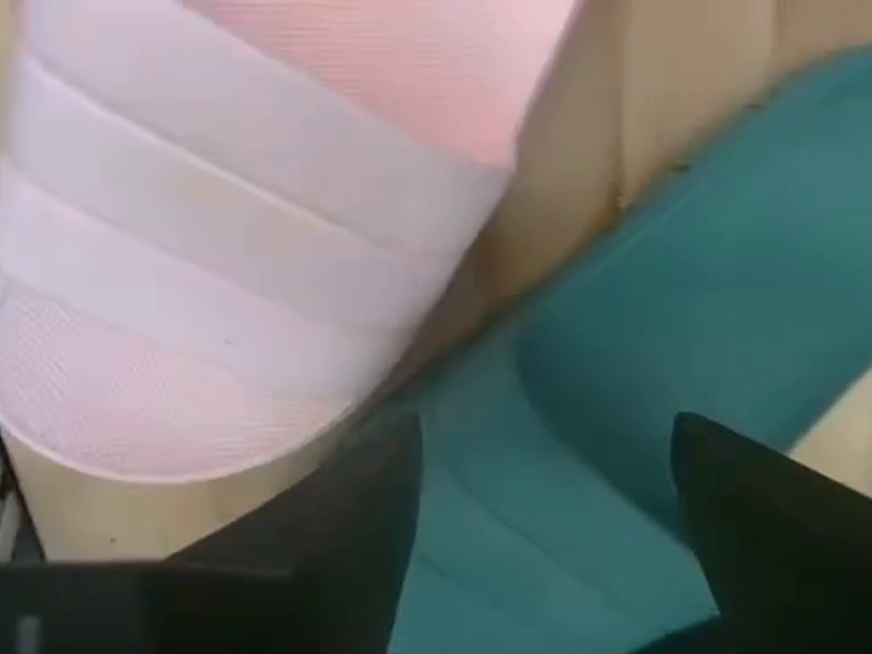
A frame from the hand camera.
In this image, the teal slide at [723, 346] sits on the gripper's right.
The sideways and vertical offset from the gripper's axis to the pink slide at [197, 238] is seven centimetres left and three centimetres up.
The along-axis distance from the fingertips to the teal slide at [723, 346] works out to seven centimetres.
